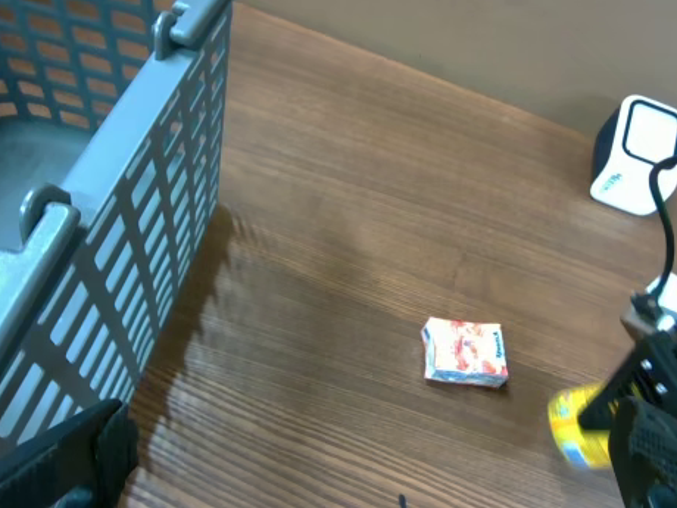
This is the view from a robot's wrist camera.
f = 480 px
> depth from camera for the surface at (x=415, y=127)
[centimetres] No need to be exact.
61 centimetres
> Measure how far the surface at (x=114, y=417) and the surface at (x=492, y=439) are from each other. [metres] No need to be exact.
0.39 metres
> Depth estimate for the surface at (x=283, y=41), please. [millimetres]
659 millimetres
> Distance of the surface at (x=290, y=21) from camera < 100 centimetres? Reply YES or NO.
YES
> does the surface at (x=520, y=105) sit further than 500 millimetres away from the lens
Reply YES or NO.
YES
